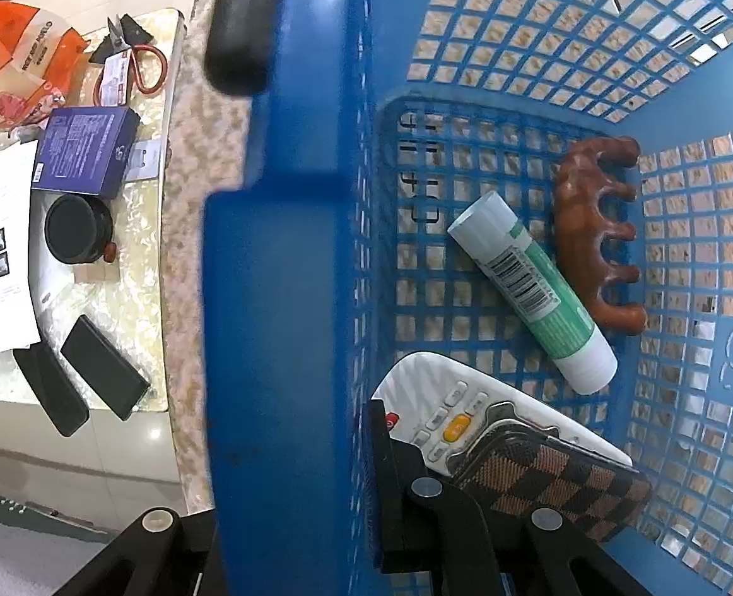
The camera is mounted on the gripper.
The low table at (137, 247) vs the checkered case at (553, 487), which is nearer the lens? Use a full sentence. Measured from the camera, the closer of the low table at (137, 247) and the checkered case at (553, 487) is the checkered case.
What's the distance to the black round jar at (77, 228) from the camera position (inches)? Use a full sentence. From the lens, the black round jar at (77, 228) is about 14.8 in away.
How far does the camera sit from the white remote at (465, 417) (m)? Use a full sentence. The white remote at (465, 417) lies at roughly 0.156 m from the camera.
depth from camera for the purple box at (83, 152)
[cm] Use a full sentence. The purple box at (83, 152) appears at a camera distance of 36.6 cm.
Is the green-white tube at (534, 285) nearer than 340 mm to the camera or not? yes
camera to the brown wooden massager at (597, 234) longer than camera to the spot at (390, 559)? yes
